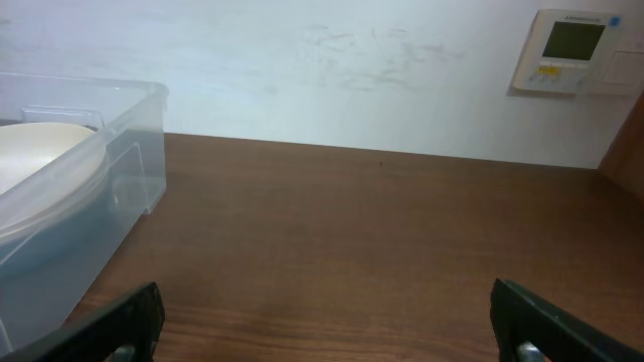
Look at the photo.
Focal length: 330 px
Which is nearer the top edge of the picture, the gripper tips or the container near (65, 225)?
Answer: the container near (65, 225)
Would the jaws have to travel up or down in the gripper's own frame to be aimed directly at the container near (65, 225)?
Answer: down
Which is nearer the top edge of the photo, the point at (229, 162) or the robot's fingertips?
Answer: the point at (229, 162)
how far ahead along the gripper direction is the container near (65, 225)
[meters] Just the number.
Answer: 0.141
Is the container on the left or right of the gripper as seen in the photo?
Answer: left
